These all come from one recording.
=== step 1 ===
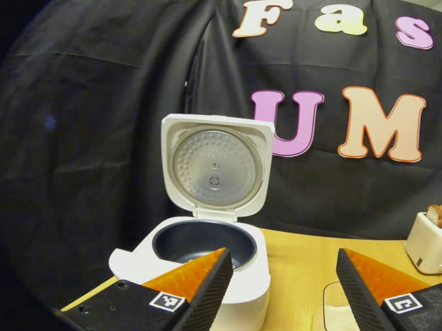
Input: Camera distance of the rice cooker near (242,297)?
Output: The camera is separated from the rice cooker near (242,297) by 189 mm.
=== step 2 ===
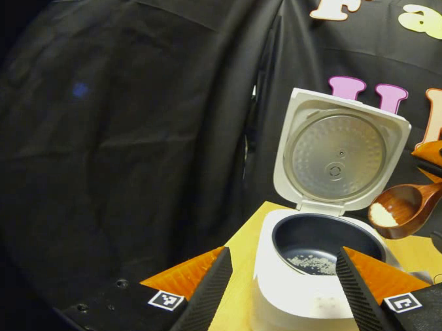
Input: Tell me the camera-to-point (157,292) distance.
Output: The distance between the lens and point (157,292) is 78 mm.
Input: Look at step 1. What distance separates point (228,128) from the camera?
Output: Relative to the camera, point (228,128) sits at a depth of 394 mm.
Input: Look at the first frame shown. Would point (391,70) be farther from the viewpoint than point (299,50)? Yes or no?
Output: No.
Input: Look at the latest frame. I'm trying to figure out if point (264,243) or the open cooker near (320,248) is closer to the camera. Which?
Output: When point (264,243) and the open cooker near (320,248) are compared by distance to the camera, the closer is point (264,243).
